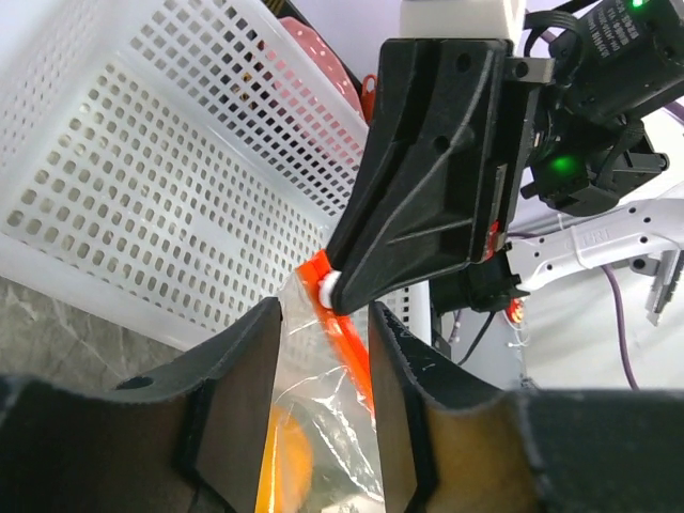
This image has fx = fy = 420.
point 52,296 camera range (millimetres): 235
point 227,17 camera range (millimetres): 307
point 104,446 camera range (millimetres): 46
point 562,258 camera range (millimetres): 508
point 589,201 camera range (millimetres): 286
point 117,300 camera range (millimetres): 260
